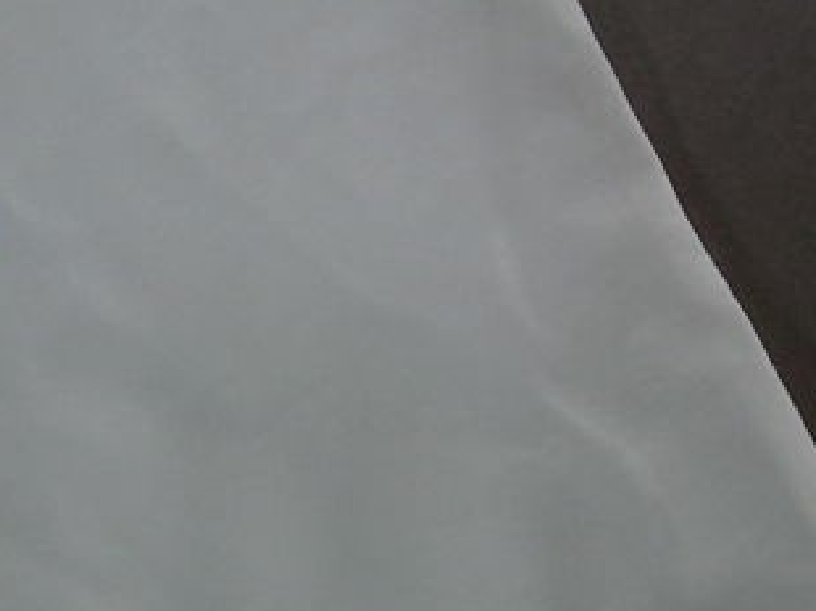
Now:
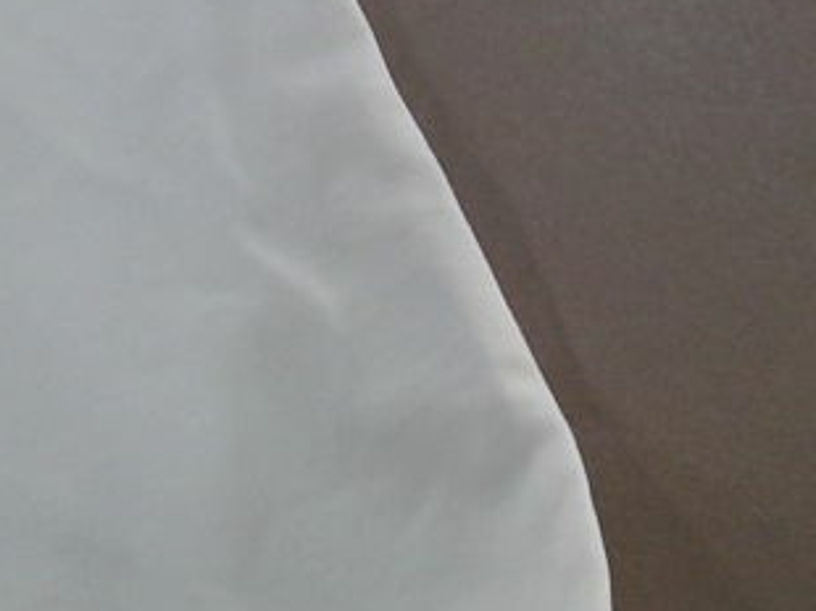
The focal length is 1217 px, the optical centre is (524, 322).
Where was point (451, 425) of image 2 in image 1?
[779, 601]
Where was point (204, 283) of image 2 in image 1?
[504, 436]
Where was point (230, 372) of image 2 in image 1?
[540, 534]
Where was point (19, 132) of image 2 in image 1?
[299, 267]
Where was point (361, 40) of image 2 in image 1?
[650, 172]
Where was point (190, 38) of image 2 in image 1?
[468, 166]
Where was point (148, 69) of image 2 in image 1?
[427, 200]
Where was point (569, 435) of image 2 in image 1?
out of view
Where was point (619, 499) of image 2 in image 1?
out of view
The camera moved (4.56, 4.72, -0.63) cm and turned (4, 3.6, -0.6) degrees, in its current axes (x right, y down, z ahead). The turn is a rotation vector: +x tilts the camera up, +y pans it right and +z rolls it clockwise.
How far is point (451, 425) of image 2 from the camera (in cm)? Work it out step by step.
Same point in image 1: (779, 601)
Lens distortion: small
Without the rotation = (779, 601) rotated by (-4, -3.6, 0.6) degrees = (701, 691)
Disparity in y = 691 - 425 = 266 px
Pixels from centre = 691 - 322 = 369 px
Depth = (focal length * move down - pixels from centre * move ahead) / disparity = (1217 * 4.72 - 369 * (-0.63)) / 266 = (5744.24 - (-232.47)) / 266 = 5976.71 / 266 = 22.5 cm
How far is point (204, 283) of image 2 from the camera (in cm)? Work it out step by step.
Same point in image 1: (504, 436)
Lens distortion: small
Without the rotation = (504, 436) rotated by (-4, -3.6, 0.6) degrees = (425, 522)
Disparity in y = 522 - 283 = 239 px
Pixels from centre = 522 - 322 = 200 px
Depth = (focal length * move down - pixels from centre * move ahead) / disparity = (1217 * 4.72 - 200 * (-0.63)) / 239 = (5744.24 - (-126)) / 239 = 5870.24 / 239 = 24.6 cm
